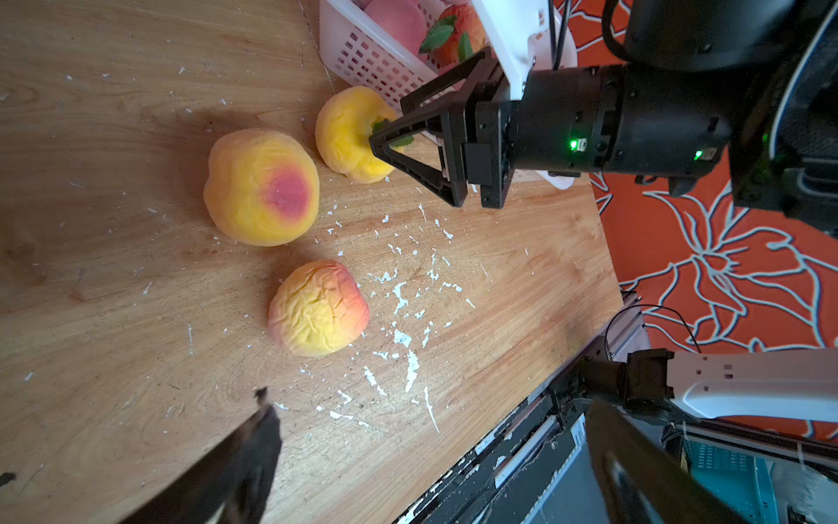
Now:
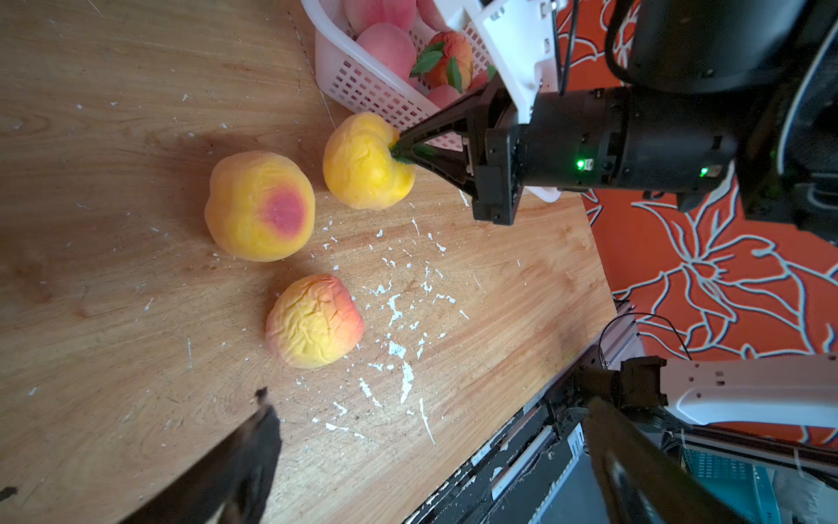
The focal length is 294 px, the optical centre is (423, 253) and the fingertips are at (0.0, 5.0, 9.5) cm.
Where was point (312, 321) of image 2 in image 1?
[317, 309]
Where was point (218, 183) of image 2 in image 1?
[218, 162]
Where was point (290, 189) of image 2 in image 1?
[293, 170]
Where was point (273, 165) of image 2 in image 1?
[275, 144]
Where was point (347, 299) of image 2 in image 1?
[352, 286]
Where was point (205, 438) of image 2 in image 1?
[207, 425]
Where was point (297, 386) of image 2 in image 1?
[300, 373]
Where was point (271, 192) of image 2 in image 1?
[273, 172]
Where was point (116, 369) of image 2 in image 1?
[115, 354]
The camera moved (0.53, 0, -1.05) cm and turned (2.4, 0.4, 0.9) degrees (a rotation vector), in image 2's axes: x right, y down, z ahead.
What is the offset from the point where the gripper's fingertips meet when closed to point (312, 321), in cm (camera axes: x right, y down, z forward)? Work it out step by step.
Same point in image 1: (317, 309)
Lens distortion: small
Without the rotation = (317, 309) rotated by (-2.4, -0.4, -0.9) degrees = (315, 324)
Parallax in x = 315 - 312 = 3 px, too small to triangulate
Depth ≈ 21.4 cm
Right of the camera ≈ -8.1 cm
Down from the camera ≈ 4.6 cm
Offset = (right, down, depth) - fingertips = (-8.1, 4.6, 21.4) - (0.0, 5.0, 9.5) = (-8.1, -0.4, 11.9) cm
Between the fingers? no
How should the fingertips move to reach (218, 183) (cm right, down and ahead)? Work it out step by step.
Same point in image 1: (218, 162)
Lens distortion: small
Without the rotation = (218, 162) rotated by (-2.4, -0.4, -0.9) degrees = (216, 178)
Parallax in y = 178 - 183 = -5 px, too small to triangulate
Depth ≈ 20.0 cm
Right of the camera ≈ -14.0 cm
Down from the camera ≈ -4.5 cm
Offset = (right, down, depth) - fingertips = (-14.0, -4.5, 20.0) - (0.0, 5.0, 9.5) = (-14.0, -9.5, 10.5) cm
Between the fingers? no
